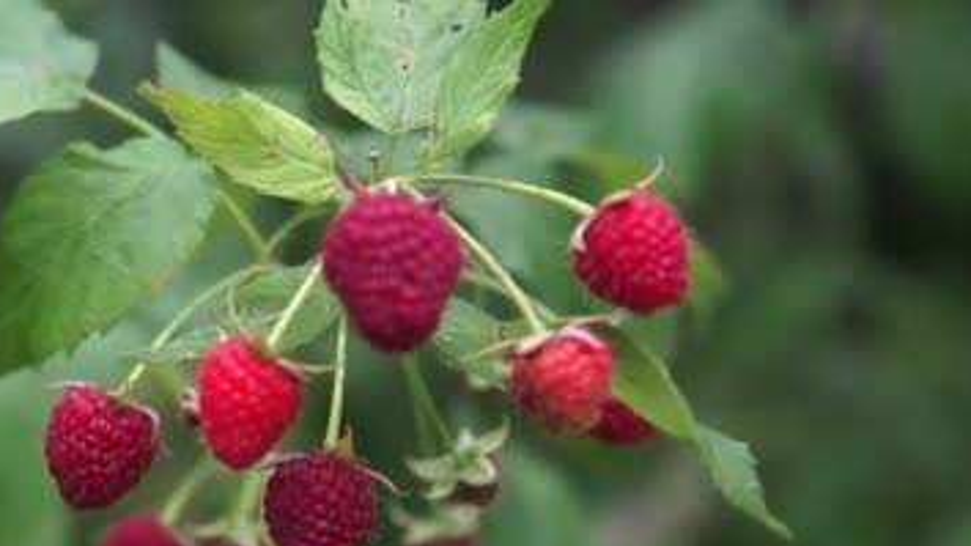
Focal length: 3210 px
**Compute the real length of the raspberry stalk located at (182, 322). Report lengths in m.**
Maybe 0.026 metres.

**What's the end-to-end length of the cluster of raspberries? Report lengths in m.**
Approximately 0.086 metres.

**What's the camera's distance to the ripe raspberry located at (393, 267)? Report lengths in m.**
About 0.392 metres.

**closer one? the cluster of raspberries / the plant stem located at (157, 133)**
Should be the cluster of raspberries.

